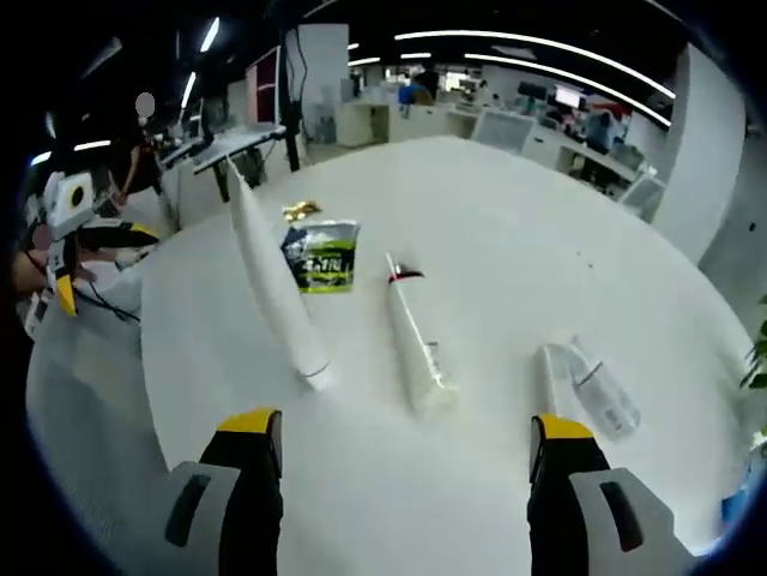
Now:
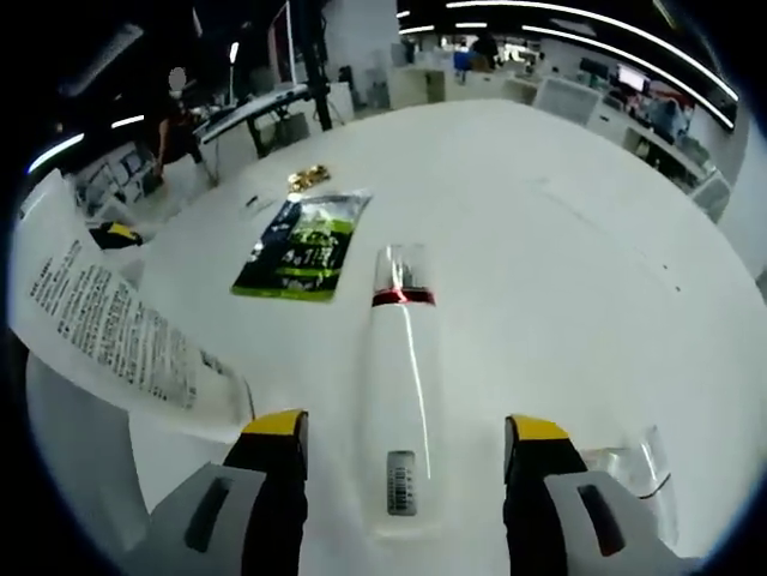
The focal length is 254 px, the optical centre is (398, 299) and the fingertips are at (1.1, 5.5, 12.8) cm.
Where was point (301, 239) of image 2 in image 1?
[314, 254]
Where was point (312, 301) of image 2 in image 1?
[336, 292]
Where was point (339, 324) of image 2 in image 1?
[361, 304]
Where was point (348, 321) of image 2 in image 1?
[366, 301]
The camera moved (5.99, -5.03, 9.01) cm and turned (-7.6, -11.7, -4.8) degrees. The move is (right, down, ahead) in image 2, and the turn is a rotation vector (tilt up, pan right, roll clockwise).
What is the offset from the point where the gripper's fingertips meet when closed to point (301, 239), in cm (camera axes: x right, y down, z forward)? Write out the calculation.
In image 1: (314, 254)
Lens distortion: small
Corrected for the turn = (314, 254) rotated by (7.6, 11.7, 4.8) degrees = (372, 216)
Shift in x = 372 − 301 = 71 px
Pixels from centre = 372 − 398 = -26 px
Depth = (focal length × move right − pixels from centre × move ahead) ÷ shift = (254 × 5.99 − (-26) × 9.01) ÷ 71 = (1521.46 − (-234.26)) ÷ 71 = 1755.72 ÷ 71 = 24.7 cm
Right of the camera ≈ -10.2 cm
Down from the camera ≈ -6.3 cm
From the fingertips = (right, down, depth) − fingertips = (-10.2, -6.3, 24.7) − (1.1, 5.5, 12.8) = (-11.3, -11.8, 11.9) cm
Between the fingers? no
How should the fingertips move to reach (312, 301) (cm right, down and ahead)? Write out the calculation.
In image 1: (336, 292)
Lens distortion: small
Corrected for the turn = (336, 292) rotated by (7.6, 11.7, 4.8) degrees = (391, 256)
Shift in x = 391 − 312 = 79 px
Pixels from centre = 391 − 398 = -7 px
Depth = (focal length × move right − pixels from centre × move ahead) ÷ shift = (254 × 5.99 − (-7) × 9.01) ÷ 79 = (1521.46 − (-63.07)) ÷ 79 = 1584.53 ÷ 79 = 20.1 cm
Right of the camera ≈ -7.1 cm
Down from the camera ≈ 0.2 cm
From the fingertips = (right, down, depth) − fingertips = (-7.1, 0.2, 20.1) − (1.1, 5.5, 12.8) = (-8.2, -5.3, 7.3) cm
Between the fingers? no
